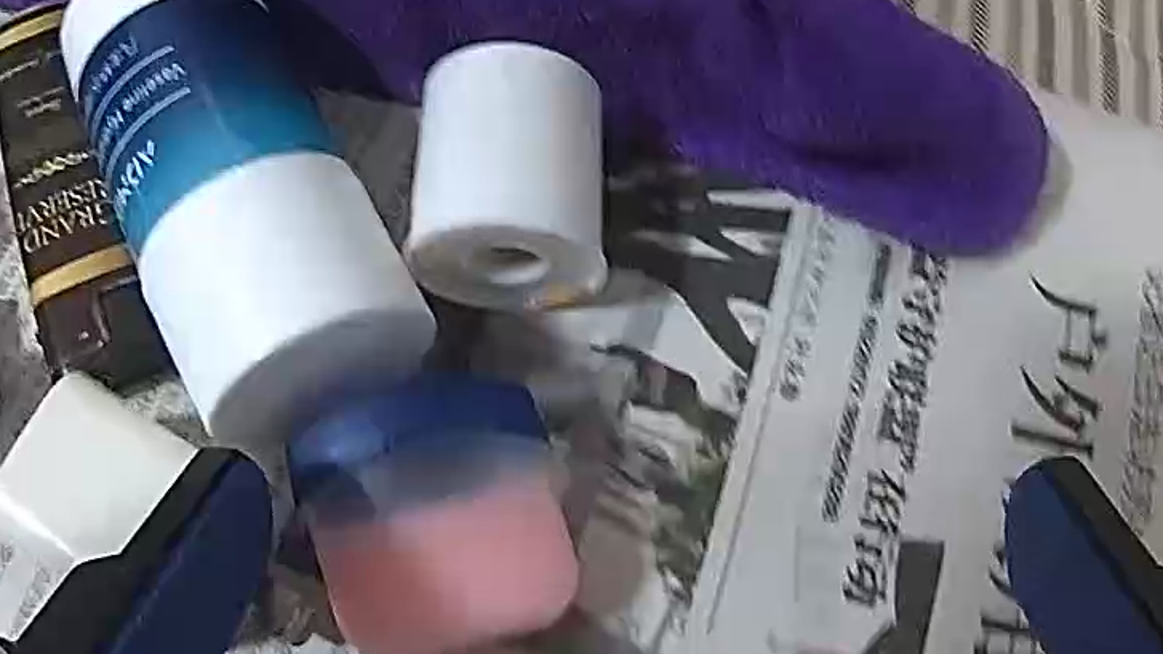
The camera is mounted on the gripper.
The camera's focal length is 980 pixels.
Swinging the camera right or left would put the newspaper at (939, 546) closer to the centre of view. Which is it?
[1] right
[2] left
[1] right
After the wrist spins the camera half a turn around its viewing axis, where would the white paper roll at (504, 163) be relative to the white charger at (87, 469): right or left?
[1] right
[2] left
[2] left
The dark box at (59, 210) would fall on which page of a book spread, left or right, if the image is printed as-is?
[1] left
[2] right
[1] left
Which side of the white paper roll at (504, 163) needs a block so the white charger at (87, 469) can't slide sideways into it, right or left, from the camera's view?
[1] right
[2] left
[2] left
